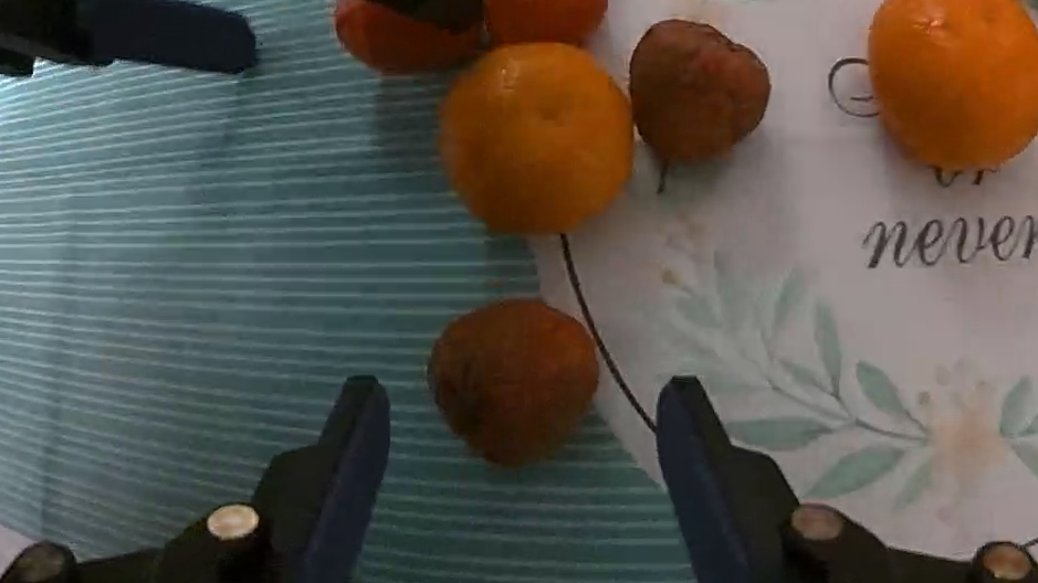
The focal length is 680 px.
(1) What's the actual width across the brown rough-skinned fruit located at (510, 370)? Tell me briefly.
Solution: My estimate is 0.031m.
